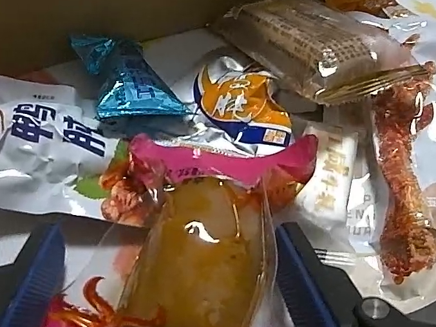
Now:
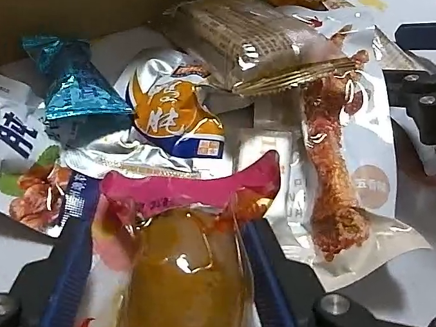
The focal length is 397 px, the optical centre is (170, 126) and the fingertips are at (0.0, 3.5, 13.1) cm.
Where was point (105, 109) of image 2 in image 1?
[163, 110]
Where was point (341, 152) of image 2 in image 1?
[412, 167]
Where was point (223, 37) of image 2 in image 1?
[298, 40]
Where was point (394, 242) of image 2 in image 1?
out of view
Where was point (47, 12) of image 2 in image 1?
[97, 13]
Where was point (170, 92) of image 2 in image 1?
[240, 80]
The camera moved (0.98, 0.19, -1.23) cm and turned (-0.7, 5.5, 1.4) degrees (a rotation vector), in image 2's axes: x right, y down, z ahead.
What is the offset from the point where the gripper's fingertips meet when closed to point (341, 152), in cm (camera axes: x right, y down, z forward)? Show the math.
In image 1: (412, 167)
Lens distortion: too large to triangulate
Depth ≈ 15.3 cm
Right of the camera ≈ 7.1 cm
Down from the camera ≈ 1.1 cm
Offset = (right, down, depth) - fingertips = (7.1, 1.1, 15.3) - (0.0, 3.5, 13.1) = (7.1, -2.4, 2.2) cm
Would closing now pinch that exact spot? no
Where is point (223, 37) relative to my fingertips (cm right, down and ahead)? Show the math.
In image 1: (298, 40)
Lens distortion: too large to triangulate
Depth ≈ 17.5 cm
Right of the camera ≈ 2.4 cm
Down from the camera ≈ -4.1 cm
Offset = (right, down, depth) - fingertips = (2.4, -4.1, 17.5) - (0.0, 3.5, 13.1) = (2.4, -7.6, 4.4) cm
Would closing now pinch that exact spot? no
